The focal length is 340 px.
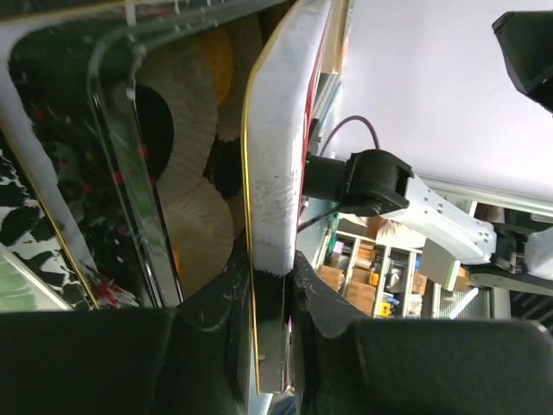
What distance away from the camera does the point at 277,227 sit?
9.7 cm

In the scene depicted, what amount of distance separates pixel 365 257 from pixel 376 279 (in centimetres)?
27.8

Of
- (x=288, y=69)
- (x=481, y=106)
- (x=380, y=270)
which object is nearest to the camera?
(x=288, y=69)

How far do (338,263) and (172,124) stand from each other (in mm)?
3879

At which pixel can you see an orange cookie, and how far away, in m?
(218, 53), 0.191 m

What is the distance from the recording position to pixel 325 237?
1.018 meters

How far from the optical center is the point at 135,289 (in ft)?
0.432

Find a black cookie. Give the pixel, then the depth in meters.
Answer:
[155,122], 0.153 meters

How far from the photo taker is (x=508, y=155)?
712 millimetres

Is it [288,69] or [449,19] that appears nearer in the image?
[288,69]

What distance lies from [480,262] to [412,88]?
14.20 inches

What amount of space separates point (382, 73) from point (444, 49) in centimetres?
11.5

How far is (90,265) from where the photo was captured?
133mm

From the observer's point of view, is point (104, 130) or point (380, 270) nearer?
point (104, 130)

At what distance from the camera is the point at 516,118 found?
2.115ft

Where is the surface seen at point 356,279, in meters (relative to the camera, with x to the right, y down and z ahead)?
(0.897, 0.786, 3.837)

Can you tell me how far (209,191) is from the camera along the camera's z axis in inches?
8.25

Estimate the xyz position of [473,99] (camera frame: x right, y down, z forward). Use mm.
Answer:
(378, -213, 643)

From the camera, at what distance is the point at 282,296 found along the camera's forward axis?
0.373ft
